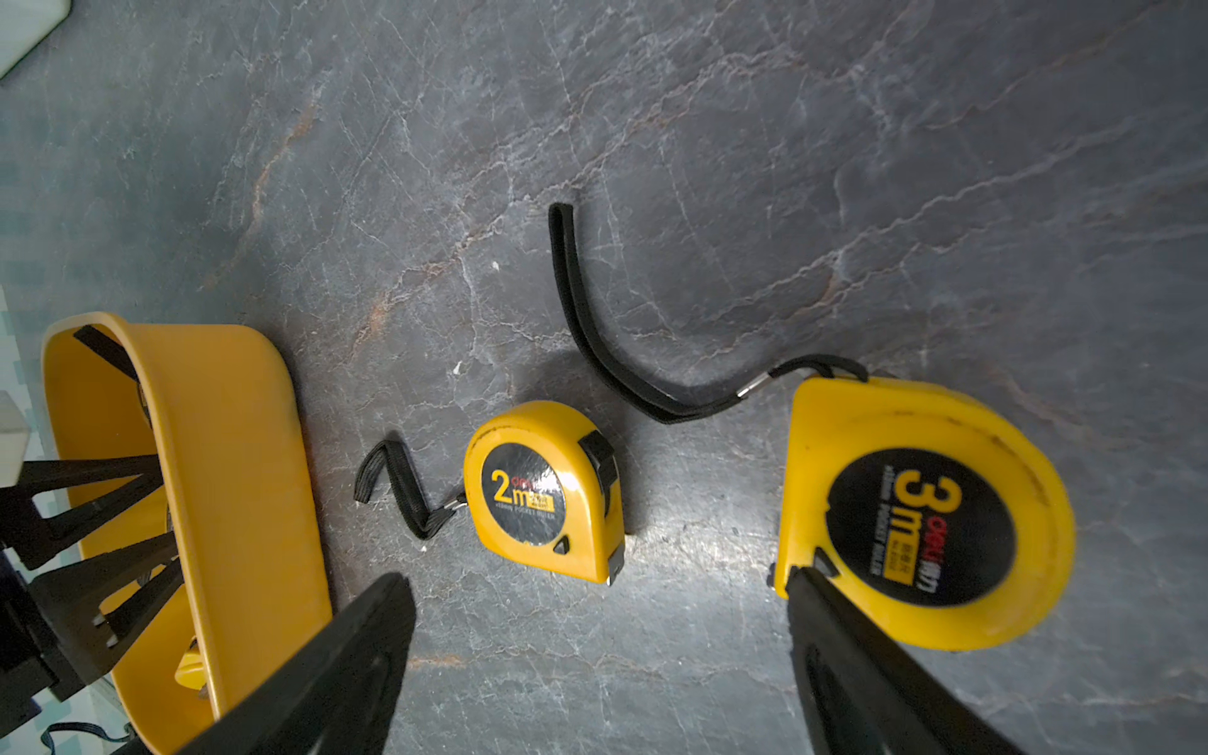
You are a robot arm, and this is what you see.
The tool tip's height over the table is 6.3 cm.
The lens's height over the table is 14.0 cm.
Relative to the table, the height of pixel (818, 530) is 2.5 cm.
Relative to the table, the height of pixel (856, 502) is 2.5 cm.
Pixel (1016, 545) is 2.7 cm above the table.
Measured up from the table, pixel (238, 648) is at 5.5 cm.
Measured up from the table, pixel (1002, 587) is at 2.7 cm.
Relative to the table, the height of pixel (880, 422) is 2.5 cm.
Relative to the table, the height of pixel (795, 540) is 2.5 cm.
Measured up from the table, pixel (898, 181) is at 0.0 cm.
